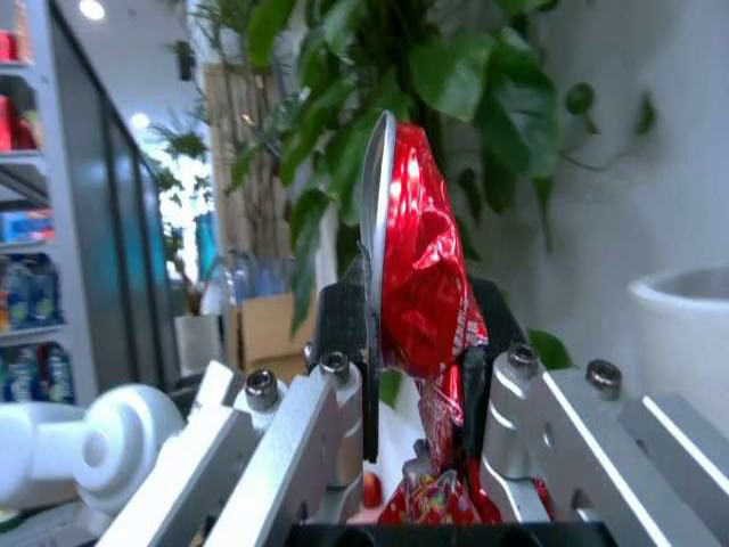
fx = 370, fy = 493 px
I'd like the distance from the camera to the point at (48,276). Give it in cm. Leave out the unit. 133.9
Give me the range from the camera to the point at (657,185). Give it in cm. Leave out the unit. 79.2
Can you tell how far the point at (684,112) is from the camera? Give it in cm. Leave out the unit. 73.5
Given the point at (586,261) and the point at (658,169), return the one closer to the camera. point at (658,169)
